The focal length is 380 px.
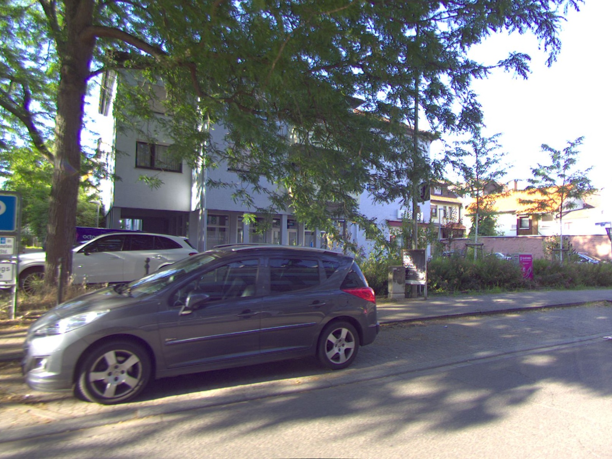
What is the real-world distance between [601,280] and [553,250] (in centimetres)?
530

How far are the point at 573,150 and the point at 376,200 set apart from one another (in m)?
12.3

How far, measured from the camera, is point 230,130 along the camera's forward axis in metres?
4.00

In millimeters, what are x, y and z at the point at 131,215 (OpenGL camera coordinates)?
(-10338, 770, -22750)

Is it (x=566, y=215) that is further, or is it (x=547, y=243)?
(x=566, y=215)

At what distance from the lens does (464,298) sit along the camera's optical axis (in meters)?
10.0

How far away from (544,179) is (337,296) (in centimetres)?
1602

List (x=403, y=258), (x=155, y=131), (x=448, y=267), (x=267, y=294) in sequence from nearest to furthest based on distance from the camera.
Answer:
1. (x=267, y=294)
2. (x=155, y=131)
3. (x=403, y=258)
4. (x=448, y=267)

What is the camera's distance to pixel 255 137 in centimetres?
407

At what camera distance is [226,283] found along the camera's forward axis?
5482 millimetres

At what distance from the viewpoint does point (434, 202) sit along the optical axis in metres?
47.8

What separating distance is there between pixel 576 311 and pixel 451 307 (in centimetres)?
319

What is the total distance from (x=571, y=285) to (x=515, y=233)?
20.7 m

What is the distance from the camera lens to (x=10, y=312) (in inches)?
267

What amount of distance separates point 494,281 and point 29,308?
40.4 feet

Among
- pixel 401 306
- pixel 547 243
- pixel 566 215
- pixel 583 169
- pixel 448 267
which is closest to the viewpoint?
pixel 401 306

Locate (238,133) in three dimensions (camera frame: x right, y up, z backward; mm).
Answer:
(-704, 962, -3969)

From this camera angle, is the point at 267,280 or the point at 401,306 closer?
the point at 267,280

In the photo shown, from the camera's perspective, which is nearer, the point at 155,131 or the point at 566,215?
the point at 155,131

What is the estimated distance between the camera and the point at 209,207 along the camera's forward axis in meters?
18.3

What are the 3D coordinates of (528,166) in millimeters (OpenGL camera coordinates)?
(10236, 2787, -16998)

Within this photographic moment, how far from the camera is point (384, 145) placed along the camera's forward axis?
6166mm

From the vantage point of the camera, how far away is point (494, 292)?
11.3 meters
